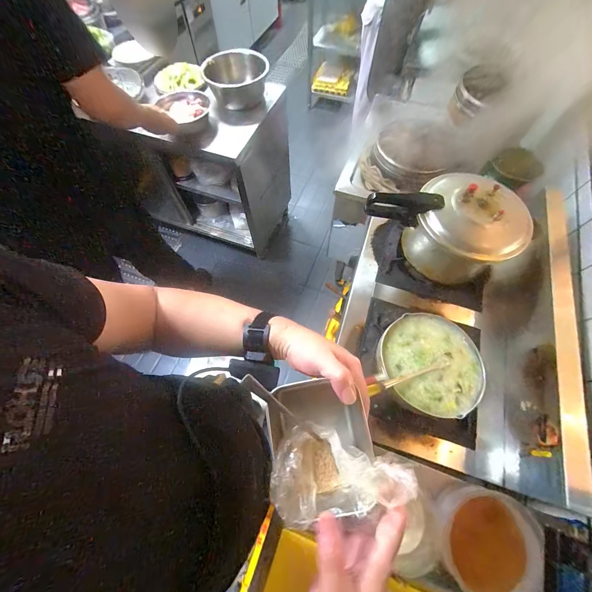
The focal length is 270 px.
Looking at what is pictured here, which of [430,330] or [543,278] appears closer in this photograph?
[430,330]

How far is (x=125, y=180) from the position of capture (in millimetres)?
1353

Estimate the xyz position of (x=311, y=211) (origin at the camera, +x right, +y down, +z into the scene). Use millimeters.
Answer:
(100, -534, 1691)

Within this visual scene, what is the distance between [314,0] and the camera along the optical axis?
4.947ft

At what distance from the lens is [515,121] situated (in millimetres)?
823

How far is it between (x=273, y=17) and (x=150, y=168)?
1819 millimetres

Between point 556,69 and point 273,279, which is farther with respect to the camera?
point 273,279

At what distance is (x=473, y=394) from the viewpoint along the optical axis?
558mm

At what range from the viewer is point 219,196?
1.330 m

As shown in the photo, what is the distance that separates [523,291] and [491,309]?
9.5 centimetres

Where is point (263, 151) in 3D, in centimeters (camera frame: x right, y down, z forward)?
(-14.2, -62.7, 116.1)

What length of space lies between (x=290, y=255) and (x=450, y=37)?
3.887 ft

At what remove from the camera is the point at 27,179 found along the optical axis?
42.67 inches

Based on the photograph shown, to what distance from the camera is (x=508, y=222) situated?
0.592 m

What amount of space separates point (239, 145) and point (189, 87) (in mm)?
416

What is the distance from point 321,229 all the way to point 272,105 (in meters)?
0.724

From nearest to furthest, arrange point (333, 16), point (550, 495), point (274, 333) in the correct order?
point (274, 333)
point (550, 495)
point (333, 16)

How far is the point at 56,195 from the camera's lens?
1.153m

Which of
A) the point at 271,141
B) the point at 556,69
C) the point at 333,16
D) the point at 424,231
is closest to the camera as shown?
the point at 424,231

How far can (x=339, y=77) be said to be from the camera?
1.764 m

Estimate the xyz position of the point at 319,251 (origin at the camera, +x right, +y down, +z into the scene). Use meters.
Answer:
(0.146, -0.272, 1.644)

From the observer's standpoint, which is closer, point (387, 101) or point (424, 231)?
point (424, 231)

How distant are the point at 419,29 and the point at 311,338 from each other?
1.553 m
